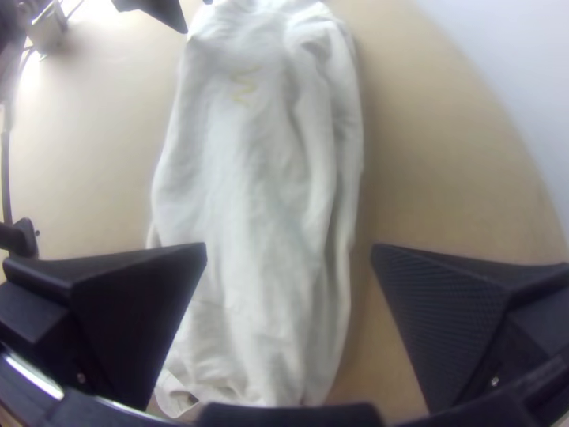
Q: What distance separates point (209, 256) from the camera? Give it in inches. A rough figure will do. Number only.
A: 8
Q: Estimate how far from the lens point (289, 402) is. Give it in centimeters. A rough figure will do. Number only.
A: 16
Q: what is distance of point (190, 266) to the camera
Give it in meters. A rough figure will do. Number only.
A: 0.10
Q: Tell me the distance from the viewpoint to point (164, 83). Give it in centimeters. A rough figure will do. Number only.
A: 27
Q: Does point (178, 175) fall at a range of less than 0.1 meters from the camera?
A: no
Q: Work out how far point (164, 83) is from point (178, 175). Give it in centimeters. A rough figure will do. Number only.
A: 14
